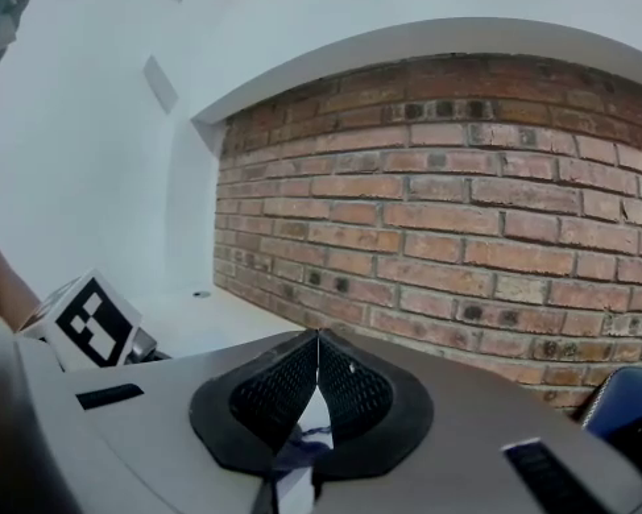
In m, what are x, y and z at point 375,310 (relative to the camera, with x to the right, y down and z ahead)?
(0.123, 0.122, 0.445)

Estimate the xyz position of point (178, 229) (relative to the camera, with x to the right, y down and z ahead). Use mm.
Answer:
(-538, -92, 649)

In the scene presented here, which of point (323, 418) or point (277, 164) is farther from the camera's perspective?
point (277, 164)

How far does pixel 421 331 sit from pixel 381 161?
1.241ft

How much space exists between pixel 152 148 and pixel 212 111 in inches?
10.55

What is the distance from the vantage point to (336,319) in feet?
1.63

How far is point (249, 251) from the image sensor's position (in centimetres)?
64.1

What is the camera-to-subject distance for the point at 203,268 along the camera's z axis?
2.475 ft

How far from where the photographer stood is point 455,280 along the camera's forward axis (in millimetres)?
354

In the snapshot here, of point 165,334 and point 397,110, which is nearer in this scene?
point 397,110

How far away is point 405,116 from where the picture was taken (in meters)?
0.36

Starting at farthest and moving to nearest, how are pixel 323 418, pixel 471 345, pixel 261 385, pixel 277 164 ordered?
pixel 277 164
pixel 471 345
pixel 323 418
pixel 261 385

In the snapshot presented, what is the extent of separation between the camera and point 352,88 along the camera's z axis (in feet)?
1.32

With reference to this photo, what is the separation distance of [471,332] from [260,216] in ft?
2.05

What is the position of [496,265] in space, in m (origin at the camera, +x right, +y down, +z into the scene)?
(0.330, 0.024, 0.311)

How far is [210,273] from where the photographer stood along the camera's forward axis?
2.566 ft

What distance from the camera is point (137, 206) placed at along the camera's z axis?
21.11 inches

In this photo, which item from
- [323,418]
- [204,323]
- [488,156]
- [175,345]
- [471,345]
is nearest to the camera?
[323,418]

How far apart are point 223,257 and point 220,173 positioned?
343 mm

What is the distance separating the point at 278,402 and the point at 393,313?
392 millimetres

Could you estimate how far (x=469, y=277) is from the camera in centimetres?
33.9

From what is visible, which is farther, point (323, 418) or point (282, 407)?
point (323, 418)

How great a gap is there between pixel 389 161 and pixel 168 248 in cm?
78.1
